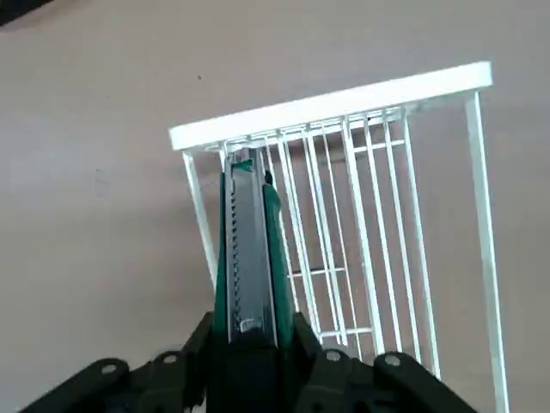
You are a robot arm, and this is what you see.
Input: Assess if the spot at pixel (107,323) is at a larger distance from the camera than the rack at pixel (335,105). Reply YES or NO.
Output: YES
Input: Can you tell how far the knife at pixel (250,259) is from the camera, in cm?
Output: 14.2 centimetres
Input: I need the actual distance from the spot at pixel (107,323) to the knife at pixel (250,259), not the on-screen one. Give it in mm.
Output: 342 millimetres
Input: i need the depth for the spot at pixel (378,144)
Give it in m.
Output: 0.350 metres
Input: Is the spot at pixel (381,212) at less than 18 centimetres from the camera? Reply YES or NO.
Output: NO
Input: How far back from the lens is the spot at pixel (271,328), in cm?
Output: 12.0 centimetres
